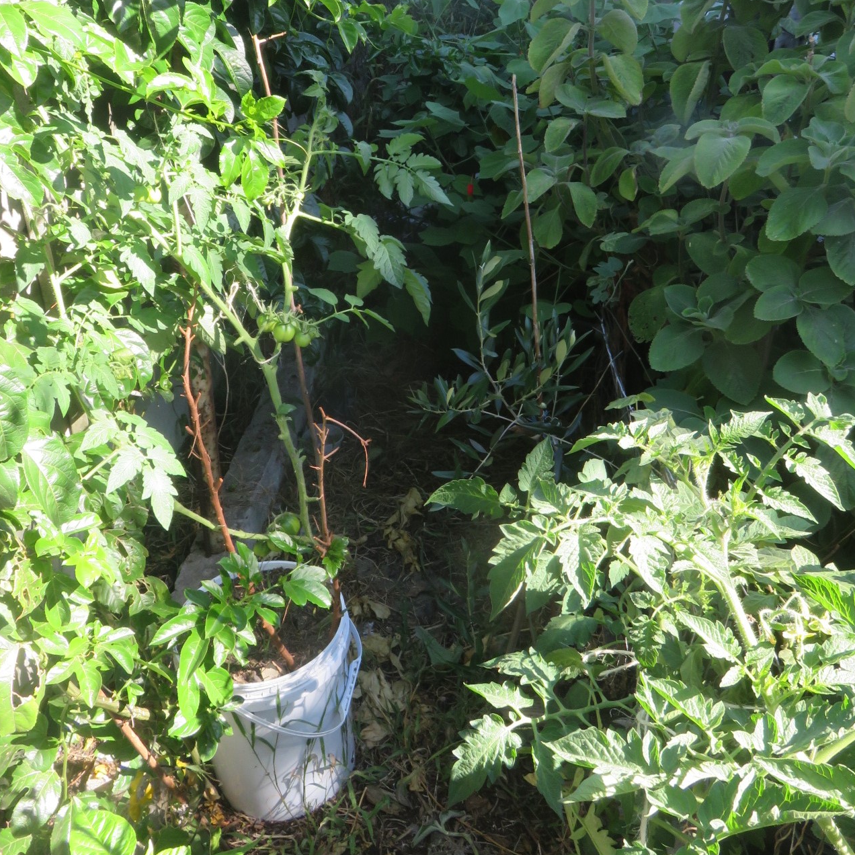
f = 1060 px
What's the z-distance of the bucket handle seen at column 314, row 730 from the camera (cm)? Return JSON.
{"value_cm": 167.8}

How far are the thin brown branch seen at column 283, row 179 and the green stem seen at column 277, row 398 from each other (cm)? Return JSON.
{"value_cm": 33.8}

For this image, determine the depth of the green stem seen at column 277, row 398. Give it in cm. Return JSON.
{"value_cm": 165.1}

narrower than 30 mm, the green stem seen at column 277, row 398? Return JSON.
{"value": true}

